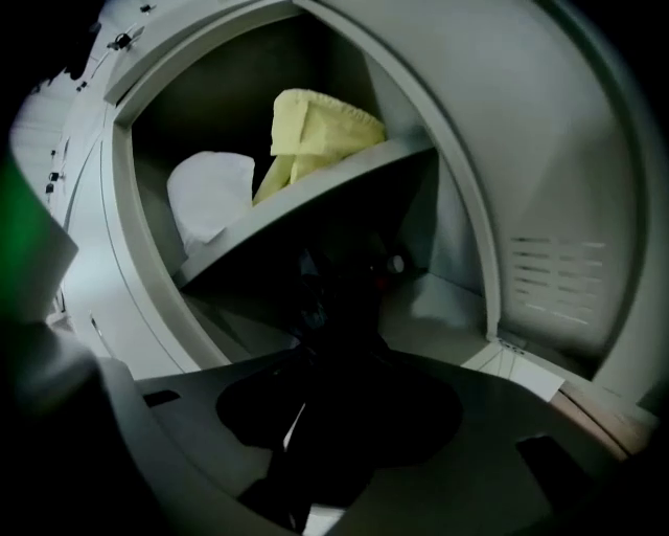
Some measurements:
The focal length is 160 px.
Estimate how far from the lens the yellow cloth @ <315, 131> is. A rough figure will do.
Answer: around 105 millimeters
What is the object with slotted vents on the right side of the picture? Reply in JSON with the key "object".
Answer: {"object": "open locker door"}
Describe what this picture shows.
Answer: A wide-angle view from a gripper looks into an open metal cabinet, with some cloth-like items on its shelf and dark shadow below.
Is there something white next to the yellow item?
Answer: Yes, there is.
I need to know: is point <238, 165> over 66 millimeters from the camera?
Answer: yes
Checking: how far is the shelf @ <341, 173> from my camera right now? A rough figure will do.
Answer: around 126 millimeters
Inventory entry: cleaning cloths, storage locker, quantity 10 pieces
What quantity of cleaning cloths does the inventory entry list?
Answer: The entry lists 10 pieces.
